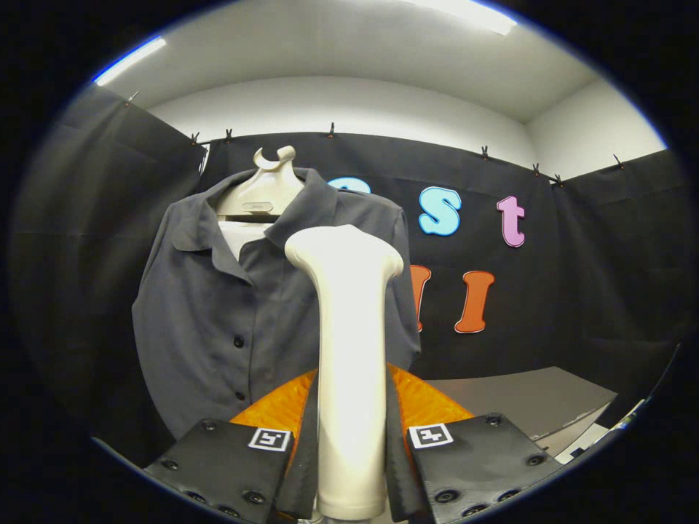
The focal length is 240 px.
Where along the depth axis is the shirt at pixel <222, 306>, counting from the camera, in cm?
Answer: 28.6
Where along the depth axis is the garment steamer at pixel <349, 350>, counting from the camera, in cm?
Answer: 10.9
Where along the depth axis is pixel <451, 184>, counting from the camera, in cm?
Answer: 103.7
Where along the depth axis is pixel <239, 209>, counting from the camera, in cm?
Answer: 33.3
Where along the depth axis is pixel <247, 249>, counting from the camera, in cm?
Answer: 30.0
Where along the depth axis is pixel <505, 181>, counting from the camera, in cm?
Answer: 103.4
